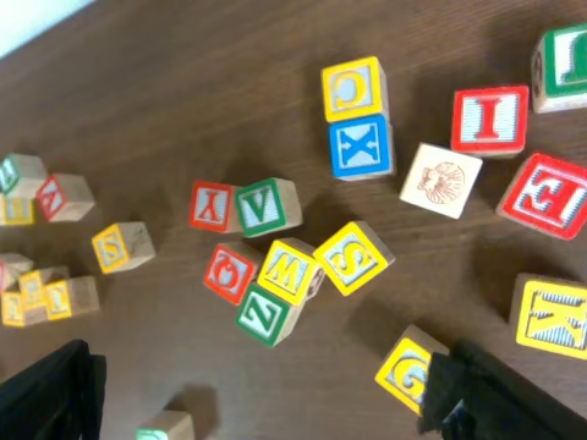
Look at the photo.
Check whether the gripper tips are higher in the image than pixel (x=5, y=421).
yes
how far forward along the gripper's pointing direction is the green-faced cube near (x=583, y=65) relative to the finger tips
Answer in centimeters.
11.2cm
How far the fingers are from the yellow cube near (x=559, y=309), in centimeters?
16.2cm
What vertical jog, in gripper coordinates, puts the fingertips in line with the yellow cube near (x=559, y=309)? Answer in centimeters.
down: 3.8cm
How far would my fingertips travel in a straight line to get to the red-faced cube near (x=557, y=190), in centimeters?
16.8cm
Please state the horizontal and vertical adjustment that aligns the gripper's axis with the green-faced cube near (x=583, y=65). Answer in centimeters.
right: 14.6cm, then up: 6.1cm
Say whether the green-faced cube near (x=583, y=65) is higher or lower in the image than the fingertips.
higher
